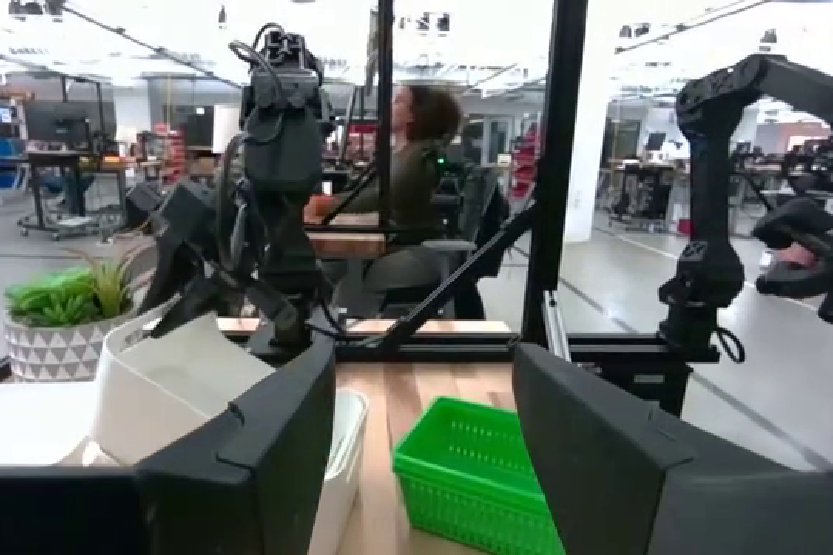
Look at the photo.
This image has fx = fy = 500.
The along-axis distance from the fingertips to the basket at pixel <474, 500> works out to 0.203 m.
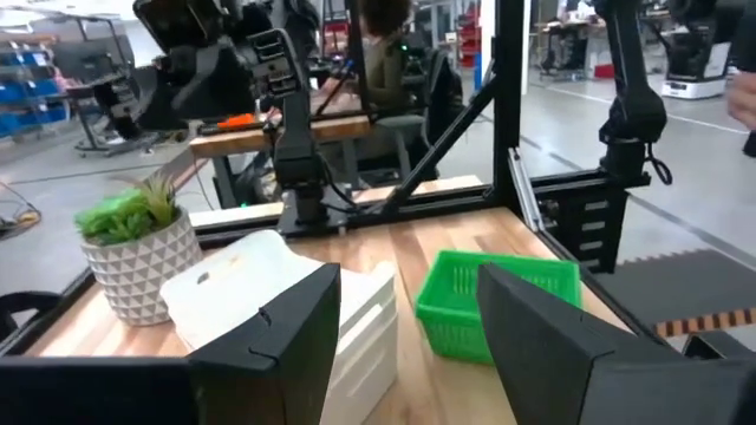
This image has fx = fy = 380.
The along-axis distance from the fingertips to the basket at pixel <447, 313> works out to 0.219 m.
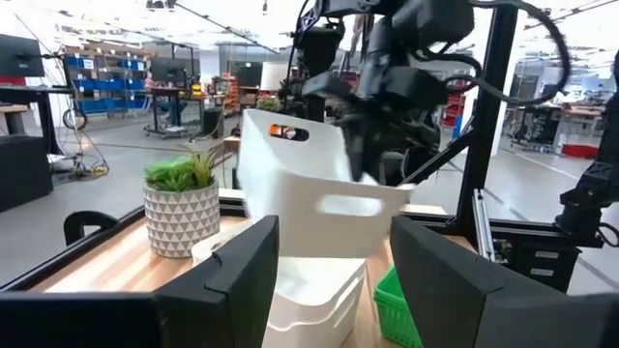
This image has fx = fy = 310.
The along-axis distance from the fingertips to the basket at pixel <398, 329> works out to 0.198 m.
